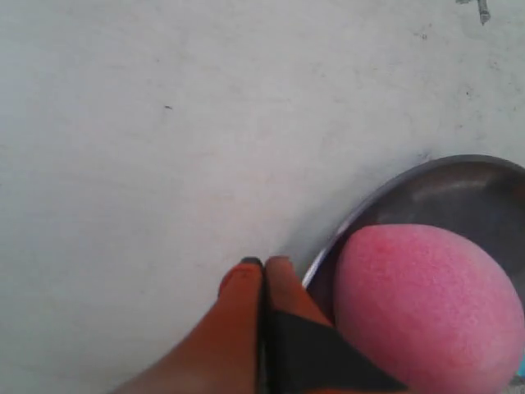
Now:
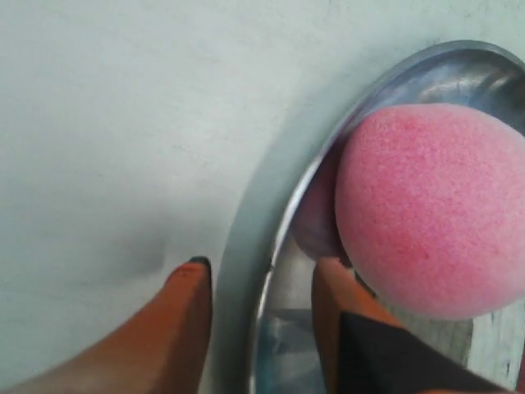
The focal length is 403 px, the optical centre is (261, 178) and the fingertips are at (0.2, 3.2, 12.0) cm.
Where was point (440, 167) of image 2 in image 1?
[404, 288]
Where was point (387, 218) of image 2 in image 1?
[363, 327]
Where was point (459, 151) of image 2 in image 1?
[419, 274]
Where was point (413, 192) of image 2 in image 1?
[381, 308]
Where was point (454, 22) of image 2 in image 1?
[445, 135]
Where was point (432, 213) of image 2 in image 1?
[396, 327]
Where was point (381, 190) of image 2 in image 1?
[358, 303]
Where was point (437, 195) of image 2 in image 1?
[400, 312]
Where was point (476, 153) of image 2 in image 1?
[432, 276]
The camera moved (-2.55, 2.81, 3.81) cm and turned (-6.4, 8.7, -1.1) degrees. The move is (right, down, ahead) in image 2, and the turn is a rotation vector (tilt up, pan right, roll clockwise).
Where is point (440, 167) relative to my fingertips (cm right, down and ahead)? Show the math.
Same point in image 1: (404, 288)
Lens distortion: small
With the camera's turn undone = (404, 288) rotated by (6.4, -8.7, 1.1) degrees = (334, 239)
Shift in x = 334 - 440 = -106 px
Pixels from centre = 334 - 261 = 73 px
Depth = (focal length * move right - pixels from centre * move ahead) / shift = (403 * (-2.55) - 73 * 3.81) / (-106) = (-1027.65 - 278.13) / (-106) = -1305.78 / (-106) = 12.3 cm
Right of the camera = (x - centre x) * depth / focal length = (440 - 261) * 12.3 / 403 = 5.5 cm
Down from the camera = (y - centre y) * depth / focal length = (167 - 178) * 12.3 / 403 = -0.3 cm
Offset = (right, down, depth) - fingertips = (5.5, -0.3, 12.3) - (0.2, 3.2, 12.0) = (5.3, -3.5, 0.3) cm
Is that point where the fingertips would close? no
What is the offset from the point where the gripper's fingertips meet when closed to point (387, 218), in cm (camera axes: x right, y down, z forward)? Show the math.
Same point in image 1: (363, 327)
Lens distortion: small
With the camera's turn undone = (363, 327) rotated by (6.4, -8.7, 1.1) degrees = (295, 276)
Shift in x = 295 - 387 = -92 px
Pixels from centre = 295 - 261 = 34 px
Depth = (focal length * move right - pixels from centre * move ahead) / shift = (403 * (-2.55) - 34 * 3.81) / (-92) = (-1027.65 - 129.54) / (-92) = -1157.19 / (-92) = 12.6 cm
Right of the camera = (x - centre x) * depth / focal length = (387 - 261) * 12.6 / 403 = 3.9 cm
Down from the camera = (y - centre y) * depth / focal length = (218 - 178) * 12.6 / 403 = 1.3 cm
Offset = (right, down, depth) - fingertips = (3.9, 1.3, 12.6) - (0.2, 3.2, 12.0) = (3.7, -1.9, 0.6) cm
Is that point where the fingertips would close? maybe
